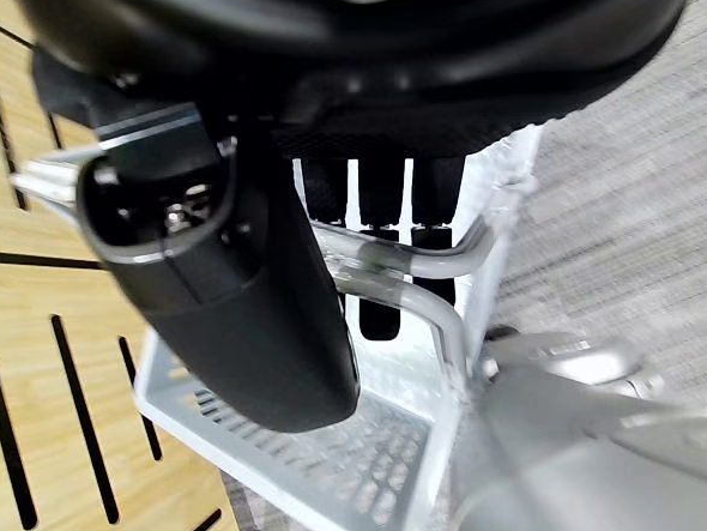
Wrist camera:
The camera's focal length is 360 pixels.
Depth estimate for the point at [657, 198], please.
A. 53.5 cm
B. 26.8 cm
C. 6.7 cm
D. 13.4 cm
A

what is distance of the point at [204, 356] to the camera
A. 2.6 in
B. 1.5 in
A

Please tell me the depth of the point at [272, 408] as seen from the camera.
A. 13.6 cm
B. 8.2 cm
B

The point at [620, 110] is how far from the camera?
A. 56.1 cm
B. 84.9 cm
A

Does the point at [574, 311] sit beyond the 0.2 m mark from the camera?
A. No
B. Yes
B

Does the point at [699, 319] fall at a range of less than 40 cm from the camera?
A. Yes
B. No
B

